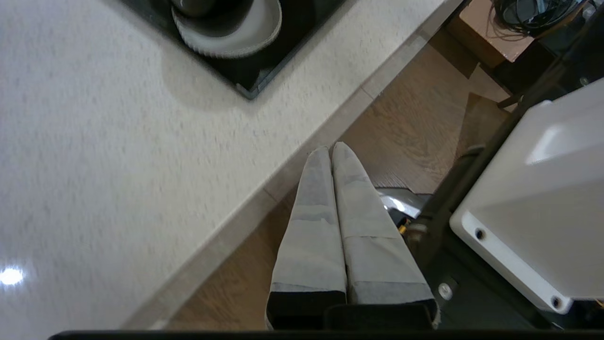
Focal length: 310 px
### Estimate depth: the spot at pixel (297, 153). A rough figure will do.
That's 0.31 meters.

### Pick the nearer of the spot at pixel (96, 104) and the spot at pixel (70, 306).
The spot at pixel (70, 306) is nearer.

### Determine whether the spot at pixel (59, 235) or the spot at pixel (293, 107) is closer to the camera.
The spot at pixel (59, 235) is nearer the lens.

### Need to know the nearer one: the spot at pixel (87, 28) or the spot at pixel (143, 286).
It's the spot at pixel (143, 286).

